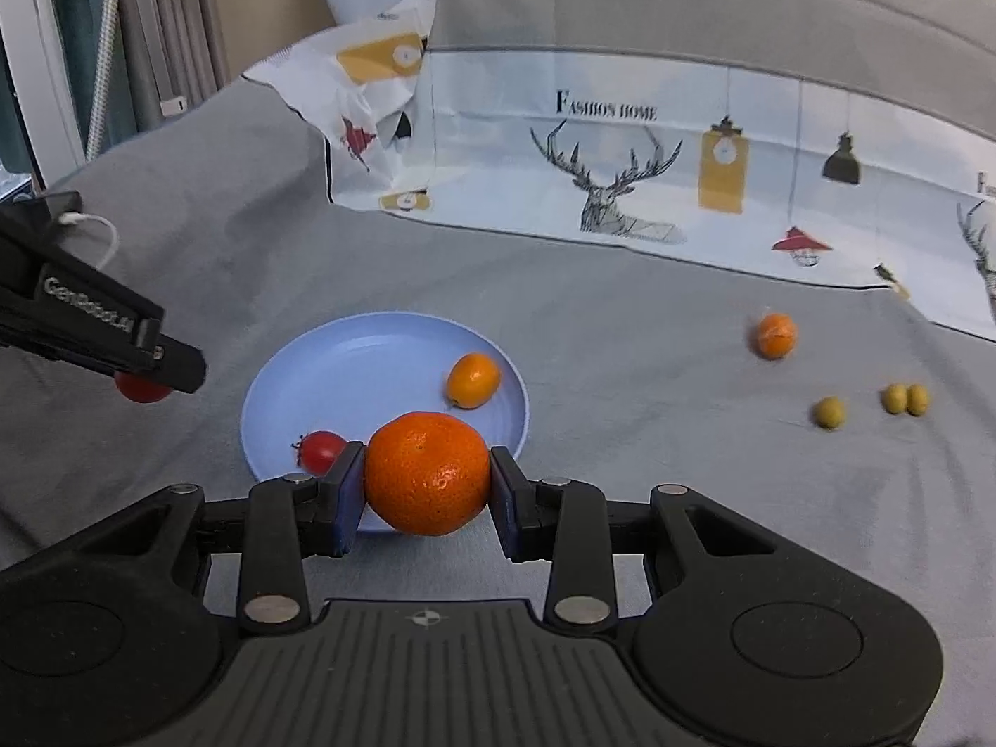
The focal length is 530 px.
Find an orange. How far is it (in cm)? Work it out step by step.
Pixel: (427, 463)
Endpoints: (364, 473), (489, 473)
Size in pixels = 489 - 364 = 125 px
Real size: about 2.9 cm
Distance = focal length * real size / size in pixels = 530 * 2.9 / 125 = 12.3 cm
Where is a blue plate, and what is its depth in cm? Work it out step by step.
Pixel: (353, 373)
Endpoints: (244, 403), (521, 377)
Size in pixels = sqrt((521 - 244)^2 + (403 - 377)^2) = 278 px
Real size: about 19.7 cm
Distance = focal length * real size / size in pixels = 530 * 19.7 / 278 = 37.6 cm
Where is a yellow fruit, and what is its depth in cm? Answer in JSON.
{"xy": [829, 412], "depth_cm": 32.0}
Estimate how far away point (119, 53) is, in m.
0.667
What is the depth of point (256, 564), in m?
0.066
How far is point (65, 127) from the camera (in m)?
0.853
